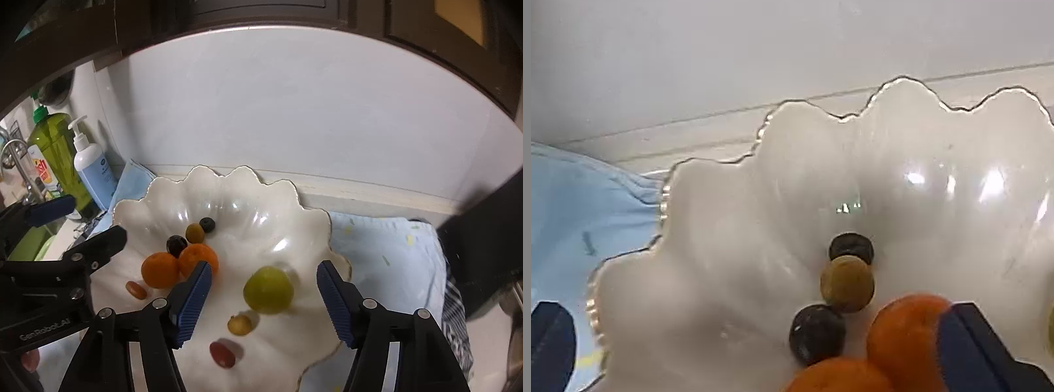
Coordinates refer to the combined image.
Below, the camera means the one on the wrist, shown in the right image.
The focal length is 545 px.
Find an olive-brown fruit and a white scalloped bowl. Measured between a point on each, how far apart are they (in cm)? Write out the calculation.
Olive-brown fruit: at (847, 280), depth ≈ 24.3 cm
White scalloped bowl: at (949, 173), depth ≈ 26.9 cm
Difference across the image ≈ 7.6 cm
Depth difference = 26.9 − 24.3 = 2.6 cm
Distance = √(difference across the image² + depth difference²) = √(7.6² + 2.6²) = 8.0 cm
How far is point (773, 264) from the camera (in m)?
0.263
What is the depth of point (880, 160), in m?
0.273
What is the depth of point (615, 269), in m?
0.211
